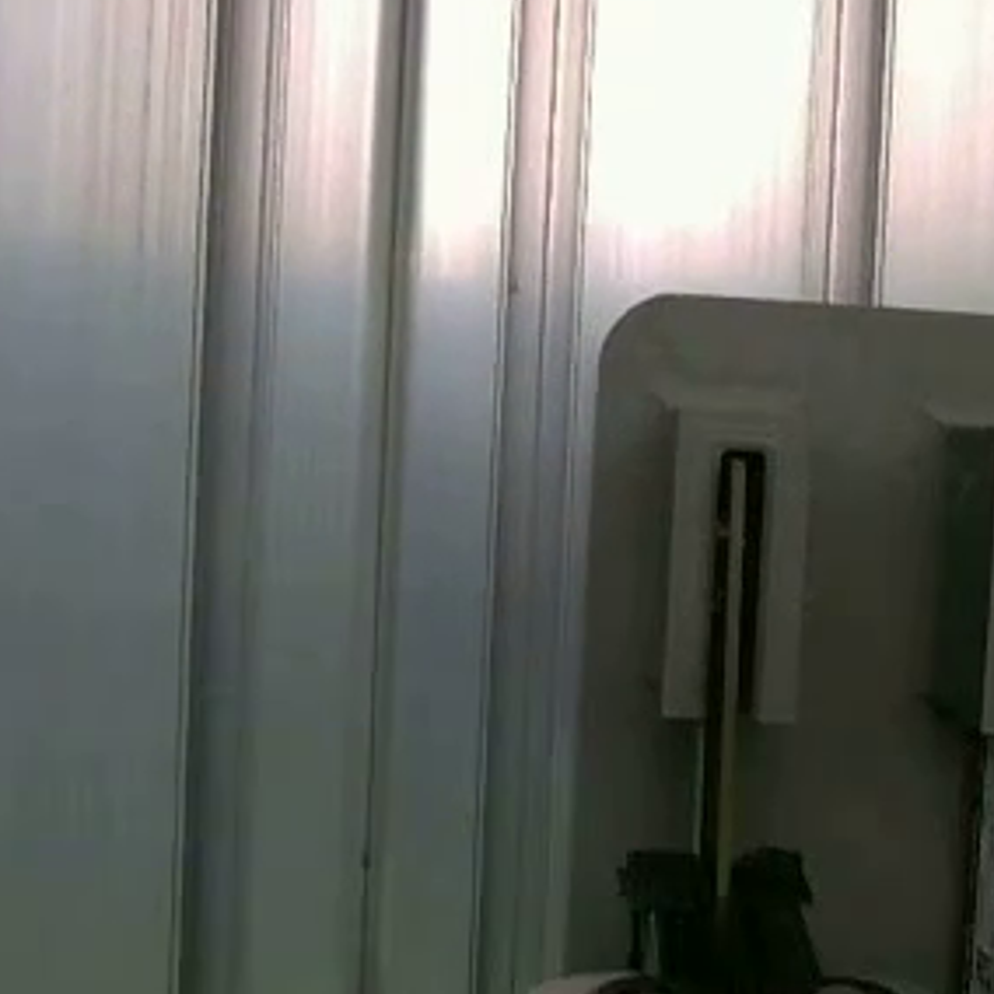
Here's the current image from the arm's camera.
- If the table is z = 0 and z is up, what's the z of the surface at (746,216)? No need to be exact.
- roughly 0cm
